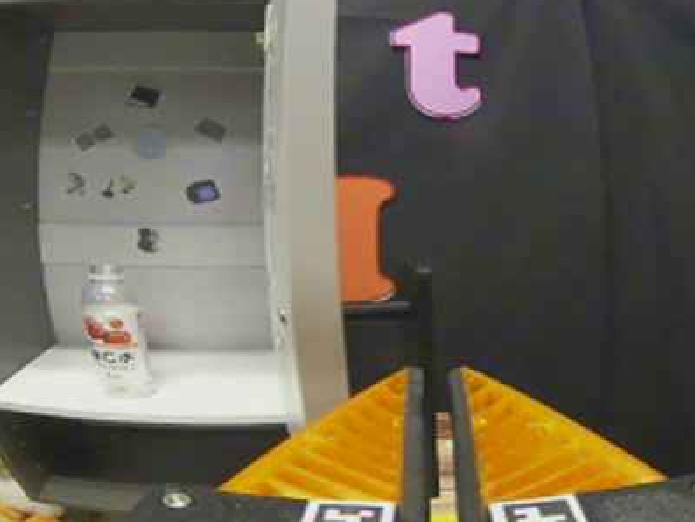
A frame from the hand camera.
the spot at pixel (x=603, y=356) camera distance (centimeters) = 106.4
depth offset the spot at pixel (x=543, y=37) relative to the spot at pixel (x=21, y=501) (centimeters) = 35.5
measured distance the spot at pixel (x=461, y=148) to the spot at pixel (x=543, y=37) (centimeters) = 31.8
